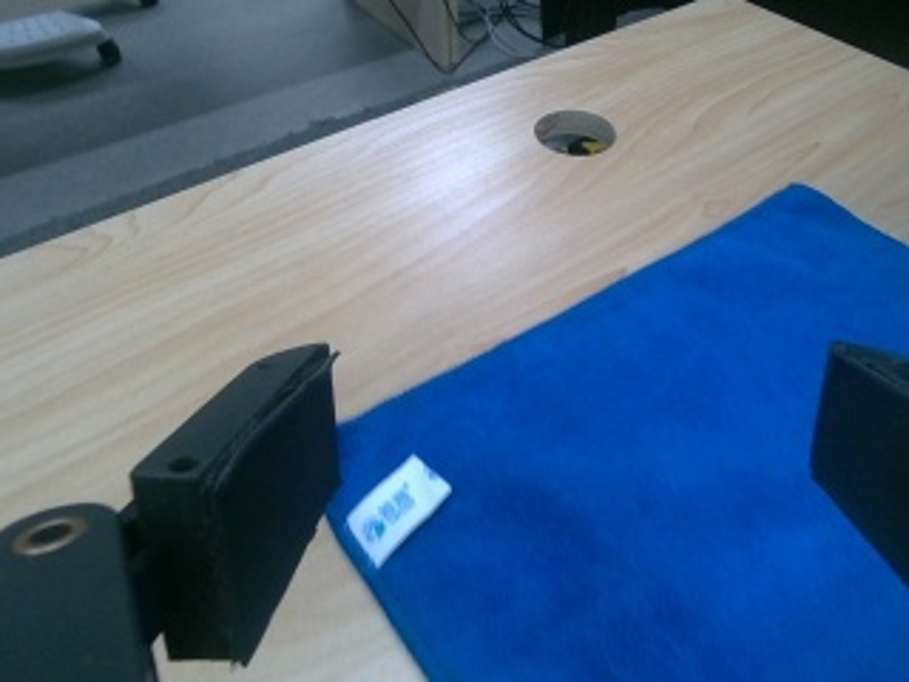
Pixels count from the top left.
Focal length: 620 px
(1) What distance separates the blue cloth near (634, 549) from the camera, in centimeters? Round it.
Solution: 21 centimeters.
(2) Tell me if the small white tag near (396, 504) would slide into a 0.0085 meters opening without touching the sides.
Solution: No.
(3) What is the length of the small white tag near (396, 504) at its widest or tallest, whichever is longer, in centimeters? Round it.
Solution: 3 centimeters.
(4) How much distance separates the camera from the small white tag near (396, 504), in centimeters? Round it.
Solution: 22 centimeters.
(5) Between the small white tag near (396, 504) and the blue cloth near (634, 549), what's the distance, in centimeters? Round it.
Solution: 8 centimeters.
